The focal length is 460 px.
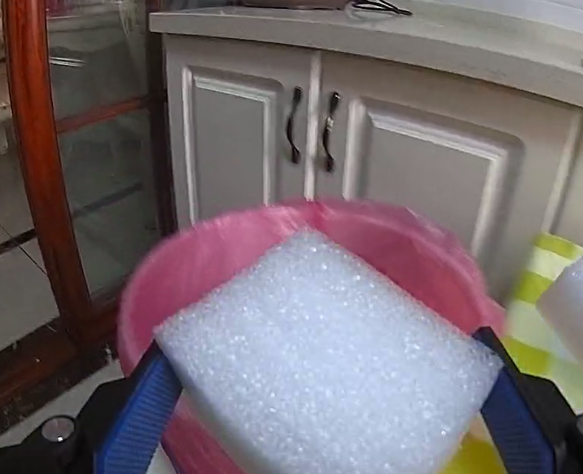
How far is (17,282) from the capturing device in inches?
52.21

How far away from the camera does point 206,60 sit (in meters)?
0.786

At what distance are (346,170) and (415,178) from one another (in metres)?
0.116

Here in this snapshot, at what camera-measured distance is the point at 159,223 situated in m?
1.267

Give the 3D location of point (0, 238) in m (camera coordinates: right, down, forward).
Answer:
(-1.162, 0.016, 1.549)

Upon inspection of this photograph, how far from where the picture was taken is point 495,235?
58.7 centimetres

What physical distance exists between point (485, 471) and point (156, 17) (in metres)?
0.896

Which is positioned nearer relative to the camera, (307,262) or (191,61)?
(307,262)

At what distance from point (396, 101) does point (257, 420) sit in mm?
581

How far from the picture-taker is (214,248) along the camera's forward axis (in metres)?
0.365

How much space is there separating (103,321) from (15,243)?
2.296 feet

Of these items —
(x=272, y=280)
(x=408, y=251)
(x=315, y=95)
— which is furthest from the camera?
(x=315, y=95)

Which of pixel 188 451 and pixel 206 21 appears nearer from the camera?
pixel 188 451

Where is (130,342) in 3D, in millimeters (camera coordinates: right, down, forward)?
(-92, 60, 243)

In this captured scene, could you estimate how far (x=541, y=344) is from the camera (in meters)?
0.341

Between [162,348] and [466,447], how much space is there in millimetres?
246

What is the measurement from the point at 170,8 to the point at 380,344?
1141 mm

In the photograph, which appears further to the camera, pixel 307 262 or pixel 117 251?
pixel 117 251

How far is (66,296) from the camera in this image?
40.37 inches

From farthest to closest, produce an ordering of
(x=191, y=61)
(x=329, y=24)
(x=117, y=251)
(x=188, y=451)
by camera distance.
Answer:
(x=117, y=251)
(x=191, y=61)
(x=329, y=24)
(x=188, y=451)

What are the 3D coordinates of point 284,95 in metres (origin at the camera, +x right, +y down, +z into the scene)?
(-0.013, -0.226, 0.709)

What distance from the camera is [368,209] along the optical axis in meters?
0.375

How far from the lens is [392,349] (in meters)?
0.097
